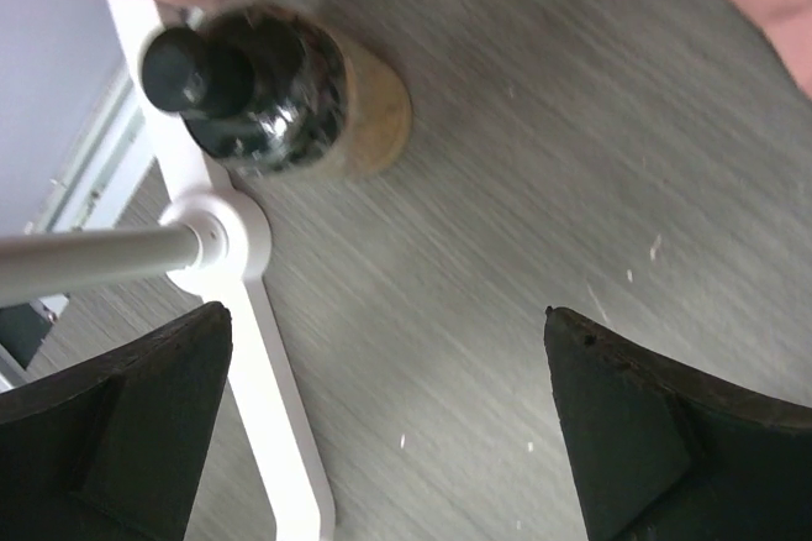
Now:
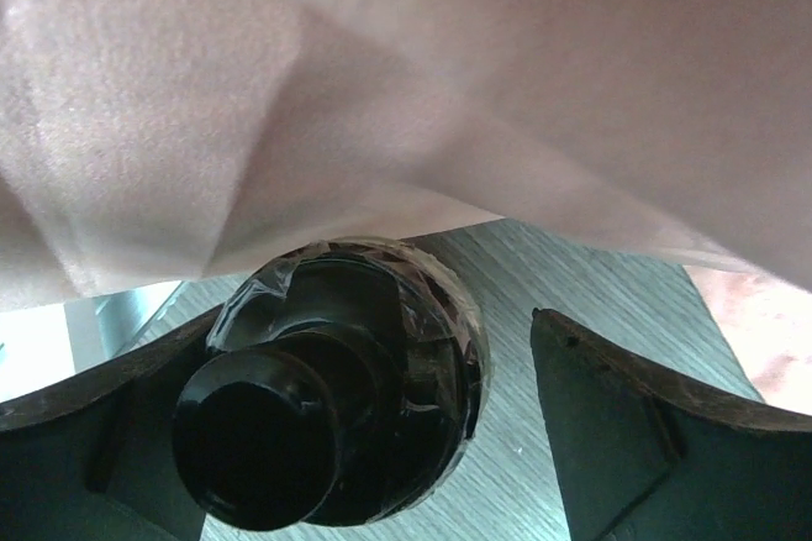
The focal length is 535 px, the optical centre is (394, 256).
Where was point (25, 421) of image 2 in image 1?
on the gripper
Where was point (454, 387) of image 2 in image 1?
moved
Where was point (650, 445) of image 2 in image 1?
on the gripper
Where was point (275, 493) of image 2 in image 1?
moved
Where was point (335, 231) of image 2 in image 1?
out of view
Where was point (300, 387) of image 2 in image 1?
moved
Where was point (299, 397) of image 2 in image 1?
moved
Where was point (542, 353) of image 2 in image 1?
on the gripper
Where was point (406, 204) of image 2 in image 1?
out of view
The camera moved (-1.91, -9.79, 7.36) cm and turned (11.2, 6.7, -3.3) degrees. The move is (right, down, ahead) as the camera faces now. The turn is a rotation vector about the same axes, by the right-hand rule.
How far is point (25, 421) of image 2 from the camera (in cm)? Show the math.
In image 1: it moves with the camera, so can't triangulate
Depth by eye ~ 7.0 cm
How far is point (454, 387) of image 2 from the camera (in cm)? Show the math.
In image 1: it moved, so can't triangulate
Depth by eye ~ 11.5 cm
